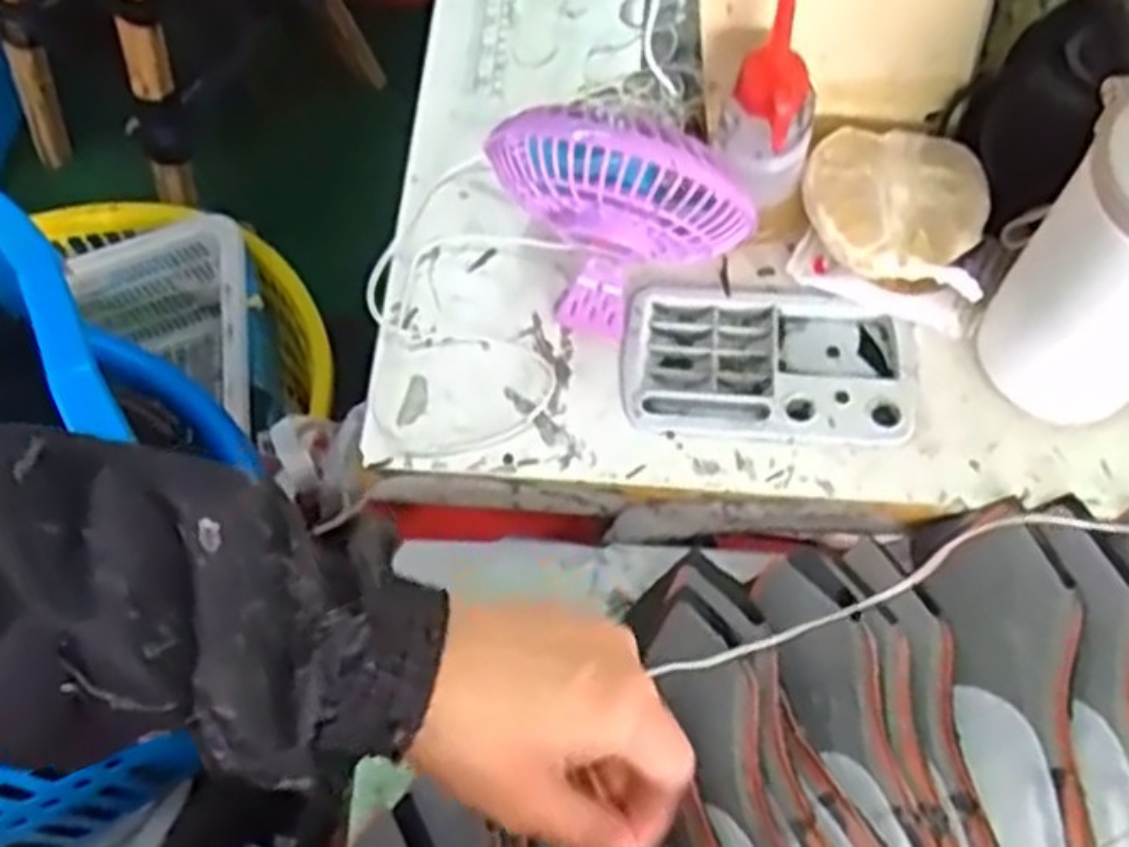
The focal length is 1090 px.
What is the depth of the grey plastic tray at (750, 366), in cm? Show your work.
Edges: (619, 359), (915, 372)
Physical span ≈ 15.5 cm
Span in the image = √((915 - 619)² + (372 - 359)²) = 296 px
Distance = focal length × physical span / span in the image = 1090 × 15.5 / 296 = 57.1 cm
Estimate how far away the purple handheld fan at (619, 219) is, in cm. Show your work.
Edges: (483, 147), (622, 329)
Physical span ≈ 11.1 cm
Span in the image = √((622 - 483)² + (329 - 147)²) = 229 px
Distance = focal length × physical span / span in the image = 1090 × 11.1 / 229 = 52.8 cm
